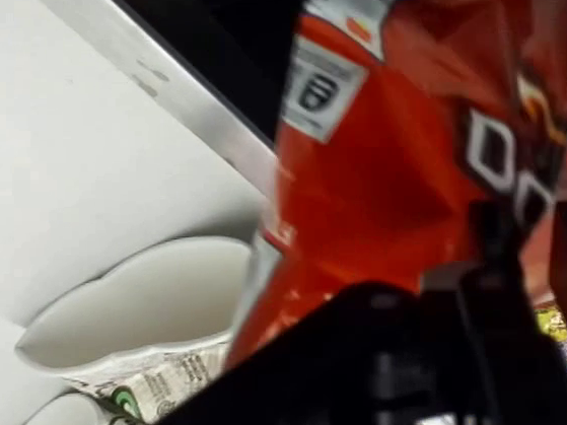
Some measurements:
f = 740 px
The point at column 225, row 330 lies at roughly 0.29 m from the camera.
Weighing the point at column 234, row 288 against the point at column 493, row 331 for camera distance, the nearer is the point at column 493, row 331.
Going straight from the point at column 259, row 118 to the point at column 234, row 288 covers 0.07 m.
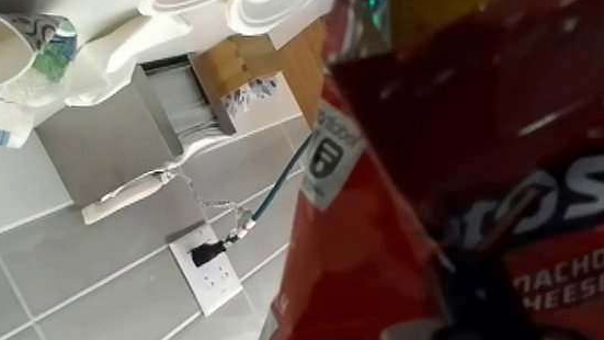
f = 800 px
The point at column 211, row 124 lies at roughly 0.97 m from the camera.
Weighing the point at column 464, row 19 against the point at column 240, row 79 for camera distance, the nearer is the point at column 464, row 19.
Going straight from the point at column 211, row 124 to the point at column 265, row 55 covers 0.12 m.
